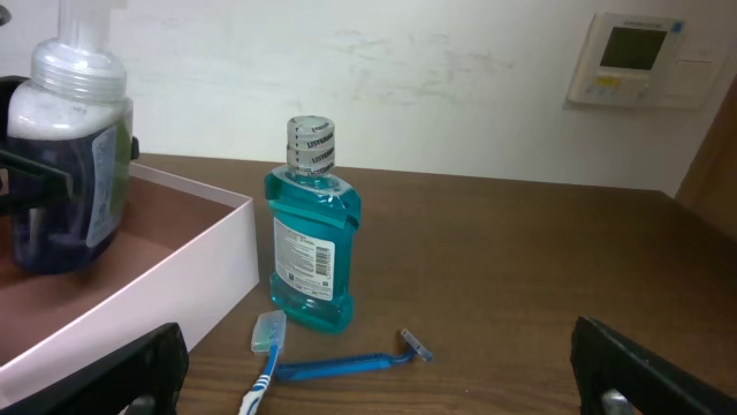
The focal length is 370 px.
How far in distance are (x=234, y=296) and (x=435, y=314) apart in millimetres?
184

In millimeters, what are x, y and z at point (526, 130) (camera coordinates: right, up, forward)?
(264, 123, 607)

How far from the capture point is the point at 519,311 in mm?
362

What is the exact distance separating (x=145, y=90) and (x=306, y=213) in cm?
45.9

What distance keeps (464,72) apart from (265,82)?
0.300 metres

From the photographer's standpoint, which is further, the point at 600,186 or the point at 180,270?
the point at 600,186

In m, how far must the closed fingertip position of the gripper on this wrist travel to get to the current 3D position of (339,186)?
0.173

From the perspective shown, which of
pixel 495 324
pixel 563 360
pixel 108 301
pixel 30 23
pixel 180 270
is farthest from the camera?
pixel 30 23

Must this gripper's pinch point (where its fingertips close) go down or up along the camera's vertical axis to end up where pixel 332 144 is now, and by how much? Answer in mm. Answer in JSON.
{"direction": "up", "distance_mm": 77}

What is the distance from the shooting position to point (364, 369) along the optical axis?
28.4 centimetres

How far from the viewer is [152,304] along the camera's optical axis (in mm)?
241

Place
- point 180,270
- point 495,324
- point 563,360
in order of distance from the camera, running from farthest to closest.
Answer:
point 495,324
point 563,360
point 180,270

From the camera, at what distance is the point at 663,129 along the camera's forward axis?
612mm

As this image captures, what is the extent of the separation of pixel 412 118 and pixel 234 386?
456 millimetres

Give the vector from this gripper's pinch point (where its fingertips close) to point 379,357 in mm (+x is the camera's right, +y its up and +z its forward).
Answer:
(11, -84, 197)

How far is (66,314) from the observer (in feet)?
1.001

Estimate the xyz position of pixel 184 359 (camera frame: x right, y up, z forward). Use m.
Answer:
(-0.047, -0.040, 0.096)

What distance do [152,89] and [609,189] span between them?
77.5 centimetres

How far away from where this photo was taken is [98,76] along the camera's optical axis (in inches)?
7.94

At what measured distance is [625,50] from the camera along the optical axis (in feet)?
1.769

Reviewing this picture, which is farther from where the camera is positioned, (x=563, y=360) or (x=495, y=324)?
(x=495, y=324)

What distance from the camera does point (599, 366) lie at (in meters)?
0.082

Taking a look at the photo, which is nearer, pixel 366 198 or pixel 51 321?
pixel 51 321

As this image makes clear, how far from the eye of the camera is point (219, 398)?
25.8 centimetres

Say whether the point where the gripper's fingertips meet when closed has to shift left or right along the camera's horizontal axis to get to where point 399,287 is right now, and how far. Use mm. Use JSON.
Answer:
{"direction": "right", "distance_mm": 34}

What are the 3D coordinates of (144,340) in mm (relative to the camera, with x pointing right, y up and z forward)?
(-48, -29, 81)

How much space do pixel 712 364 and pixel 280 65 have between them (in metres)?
0.596
